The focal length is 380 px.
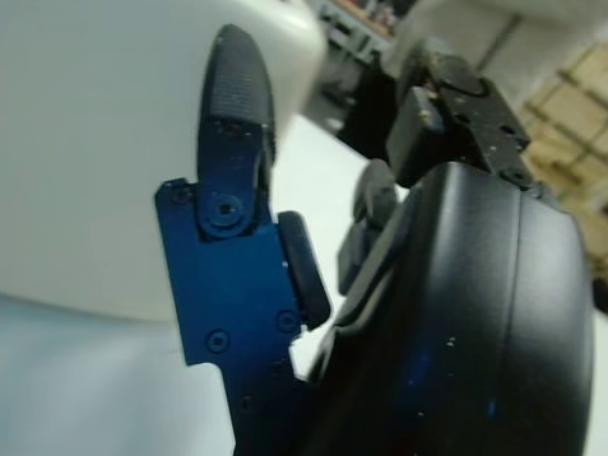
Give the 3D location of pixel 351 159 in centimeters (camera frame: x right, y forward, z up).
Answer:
(6.6, 54.1, 9.5)

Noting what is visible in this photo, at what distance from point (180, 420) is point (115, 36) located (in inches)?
6.70

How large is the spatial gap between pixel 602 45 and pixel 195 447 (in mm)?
3245

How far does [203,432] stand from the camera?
0.628ft

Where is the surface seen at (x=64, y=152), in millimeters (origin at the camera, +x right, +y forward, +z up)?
(-84, 139, 26)

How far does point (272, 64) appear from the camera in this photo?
0.401 ft

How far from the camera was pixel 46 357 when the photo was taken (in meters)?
0.185

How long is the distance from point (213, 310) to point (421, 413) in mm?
40

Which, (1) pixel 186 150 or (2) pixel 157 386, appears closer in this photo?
(1) pixel 186 150

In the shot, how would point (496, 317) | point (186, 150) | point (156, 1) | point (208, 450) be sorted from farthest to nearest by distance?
point (208, 450)
point (186, 150)
point (156, 1)
point (496, 317)

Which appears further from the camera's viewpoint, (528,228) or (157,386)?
(157,386)

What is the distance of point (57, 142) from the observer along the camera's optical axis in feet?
0.447

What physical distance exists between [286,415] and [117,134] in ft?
0.375

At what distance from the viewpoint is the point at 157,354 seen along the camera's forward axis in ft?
0.694

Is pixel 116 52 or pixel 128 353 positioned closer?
pixel 116 52

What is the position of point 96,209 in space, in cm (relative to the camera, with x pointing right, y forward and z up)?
(-8.4, 15.9, 0.7)

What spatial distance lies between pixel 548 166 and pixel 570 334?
3155 millimetres

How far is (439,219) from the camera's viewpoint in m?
0.066

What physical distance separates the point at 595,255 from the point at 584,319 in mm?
3257

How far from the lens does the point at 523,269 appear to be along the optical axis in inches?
2.47

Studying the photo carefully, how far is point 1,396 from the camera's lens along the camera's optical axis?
164 millimetres

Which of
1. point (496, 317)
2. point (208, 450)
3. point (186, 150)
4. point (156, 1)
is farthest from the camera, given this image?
point (208, 450)

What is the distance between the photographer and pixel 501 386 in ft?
0.172
